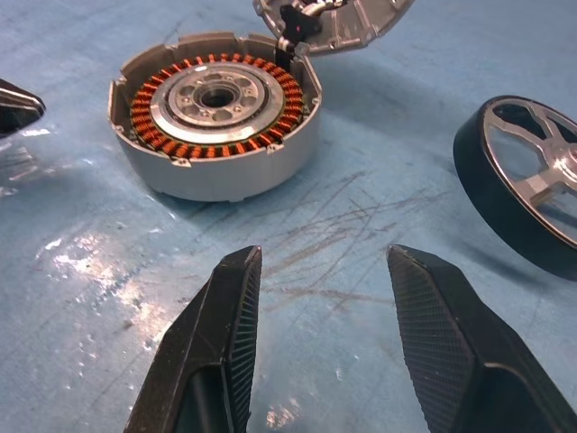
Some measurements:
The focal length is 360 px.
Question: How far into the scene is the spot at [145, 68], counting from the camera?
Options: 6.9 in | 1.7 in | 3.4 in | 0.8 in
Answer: 6.9 in

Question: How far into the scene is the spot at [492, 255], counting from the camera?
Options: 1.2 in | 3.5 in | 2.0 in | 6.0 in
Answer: 6.0 in

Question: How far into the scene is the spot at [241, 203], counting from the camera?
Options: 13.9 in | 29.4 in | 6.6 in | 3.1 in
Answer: 6.6 in

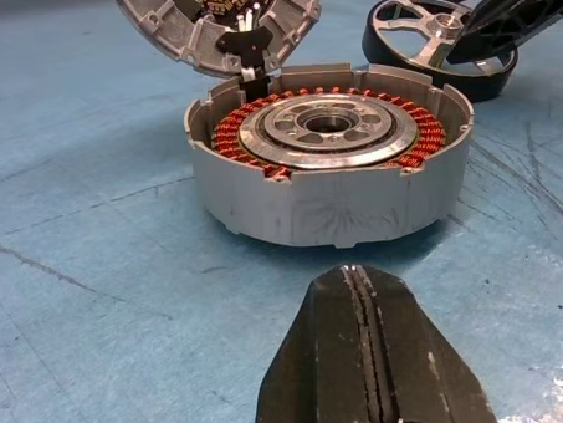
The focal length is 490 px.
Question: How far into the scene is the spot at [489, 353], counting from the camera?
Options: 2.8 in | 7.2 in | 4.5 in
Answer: 4.5 in

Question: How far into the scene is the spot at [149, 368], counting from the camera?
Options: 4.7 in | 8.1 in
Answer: 4.7 in

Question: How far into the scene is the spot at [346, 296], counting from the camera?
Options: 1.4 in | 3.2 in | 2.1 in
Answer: 3.2 in

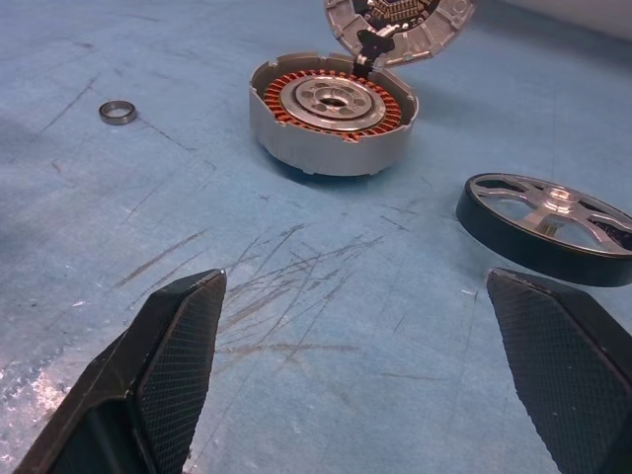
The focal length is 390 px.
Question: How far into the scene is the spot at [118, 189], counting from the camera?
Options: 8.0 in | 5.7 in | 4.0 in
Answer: 8.0 in

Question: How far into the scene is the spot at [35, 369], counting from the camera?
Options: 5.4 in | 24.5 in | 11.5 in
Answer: 5.4 in

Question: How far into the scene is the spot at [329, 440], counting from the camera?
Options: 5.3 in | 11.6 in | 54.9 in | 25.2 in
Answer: 5.3 in

